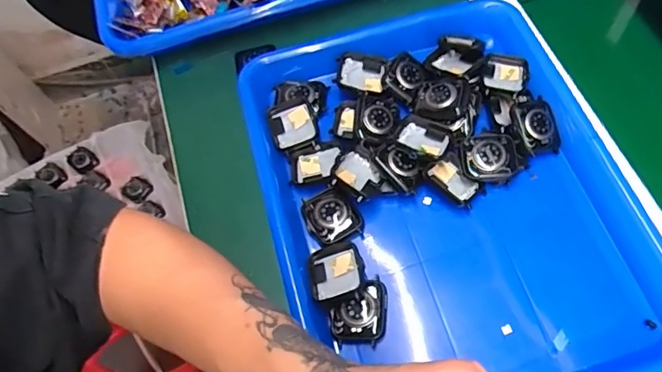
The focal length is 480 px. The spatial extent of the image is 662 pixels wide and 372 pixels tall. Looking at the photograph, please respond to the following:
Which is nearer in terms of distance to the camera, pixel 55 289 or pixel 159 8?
pixel 55 289

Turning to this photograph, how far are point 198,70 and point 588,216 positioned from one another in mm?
357

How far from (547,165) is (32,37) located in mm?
1318

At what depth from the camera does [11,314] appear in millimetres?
289

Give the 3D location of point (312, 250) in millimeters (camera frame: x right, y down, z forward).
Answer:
(-12, 48, 353)

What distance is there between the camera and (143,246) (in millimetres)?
315

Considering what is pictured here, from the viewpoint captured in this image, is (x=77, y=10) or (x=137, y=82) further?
(x=137, y=82)

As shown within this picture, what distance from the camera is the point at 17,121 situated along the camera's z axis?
1.27m

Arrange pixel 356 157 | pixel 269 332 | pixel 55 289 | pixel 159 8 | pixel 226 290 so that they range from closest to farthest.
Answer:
pixel 269 332, pixel 226 290, pixel 55 289, pixel 356 157, pixel 159 8

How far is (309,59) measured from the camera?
0.43 metres

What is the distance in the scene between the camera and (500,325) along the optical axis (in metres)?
0.31

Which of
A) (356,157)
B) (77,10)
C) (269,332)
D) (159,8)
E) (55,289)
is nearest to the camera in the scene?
(269,332)

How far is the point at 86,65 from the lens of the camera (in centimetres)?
139.5

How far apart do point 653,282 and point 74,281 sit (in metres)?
0.38

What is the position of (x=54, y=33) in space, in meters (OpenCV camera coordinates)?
(-0.659, -0.362, 1.282)

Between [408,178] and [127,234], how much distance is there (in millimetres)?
195

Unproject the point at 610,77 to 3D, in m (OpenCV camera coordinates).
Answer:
(0.464, -0.180, 0.767)

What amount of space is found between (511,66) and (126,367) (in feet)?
2.90

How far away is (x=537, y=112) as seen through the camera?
0.36 meters

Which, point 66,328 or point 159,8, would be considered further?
point 159,8

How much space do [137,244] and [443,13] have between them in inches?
12.02

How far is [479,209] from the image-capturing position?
358mm

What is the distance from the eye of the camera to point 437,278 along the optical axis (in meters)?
0.34
